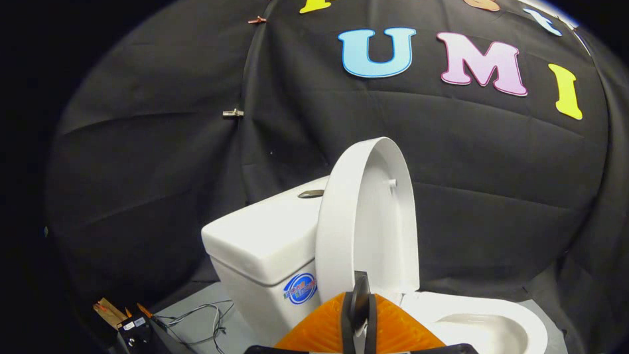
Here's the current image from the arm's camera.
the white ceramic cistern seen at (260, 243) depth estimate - 17.3 centimetres
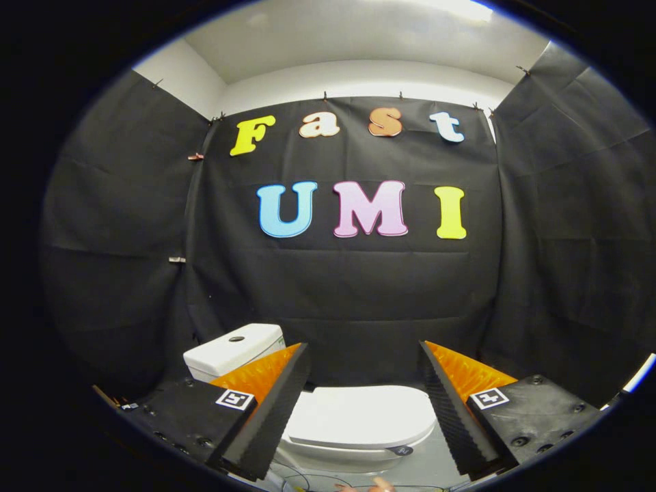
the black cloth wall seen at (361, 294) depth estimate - 96.7 centimetres
